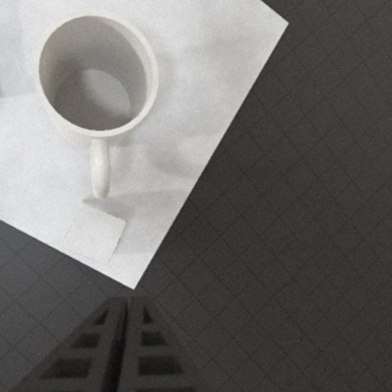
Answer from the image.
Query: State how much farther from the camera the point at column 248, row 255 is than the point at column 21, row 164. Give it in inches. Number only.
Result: 2.4
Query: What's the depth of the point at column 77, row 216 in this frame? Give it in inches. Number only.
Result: 10.0
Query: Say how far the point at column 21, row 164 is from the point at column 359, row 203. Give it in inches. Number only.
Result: 12.2
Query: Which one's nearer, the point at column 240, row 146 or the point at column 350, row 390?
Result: point at column 240, row 146
